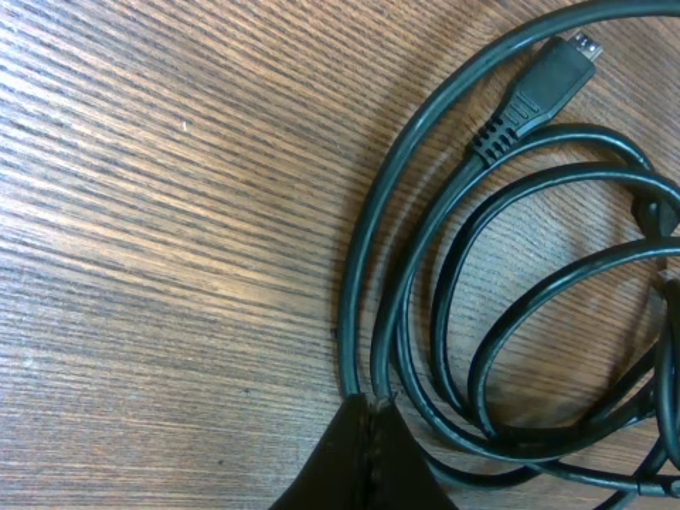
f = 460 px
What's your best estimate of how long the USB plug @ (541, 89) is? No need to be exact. Approx. 4 cm.
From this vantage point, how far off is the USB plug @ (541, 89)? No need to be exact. Approx. 12 cm.
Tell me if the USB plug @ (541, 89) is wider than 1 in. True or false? False.
